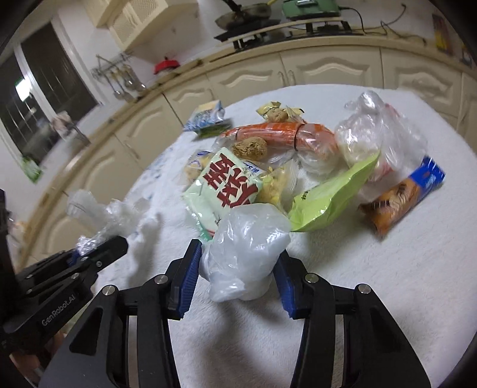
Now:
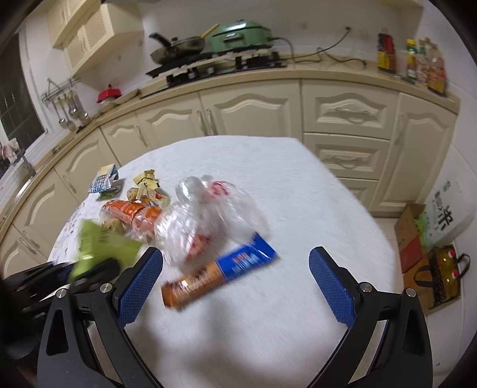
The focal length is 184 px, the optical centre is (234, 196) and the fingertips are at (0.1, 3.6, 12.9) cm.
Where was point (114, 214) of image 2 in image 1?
[253, 135]
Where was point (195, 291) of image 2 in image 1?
[402, 208]
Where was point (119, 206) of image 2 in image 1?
[258, 127]
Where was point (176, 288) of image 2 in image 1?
[383, 207]
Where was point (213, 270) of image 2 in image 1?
[412, 186]
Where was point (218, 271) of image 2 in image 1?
[415, 187]
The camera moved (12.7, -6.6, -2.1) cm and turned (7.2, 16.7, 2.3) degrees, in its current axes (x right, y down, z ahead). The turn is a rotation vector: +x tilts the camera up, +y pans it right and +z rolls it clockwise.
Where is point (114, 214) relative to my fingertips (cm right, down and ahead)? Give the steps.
In image 1: (253, 135)
Lens distortion: too large to triangulate
Estimated depth ≈ 21.7 cm
Right of the camera ≈ -16.7 cm
Down from the camera ≈ 2.5 cm
Offset = (right, down, depth) - fingertips = (-16.7, 2.5, 21.7) - (0.1, 3.6, 12.9) = (-16.8, -1.1, 8.8) cm
Between the fingers? no
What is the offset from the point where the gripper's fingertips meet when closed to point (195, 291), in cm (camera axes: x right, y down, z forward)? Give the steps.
In image 1: (402, 208)
Lens distortion: too large to triangulate
Estimated depth ≈ 13.7 cm
Right of the camera ≈ -3.3 cm
Down from the camera ≈ 8.0 cm
Offset = (right, down, depth) - fingertips = (-3.3, 8.0, 13.7) - (0.1, 3.6, 12.9) = (-3.4, 4.4, 0.8) cm
Between the fingers? no
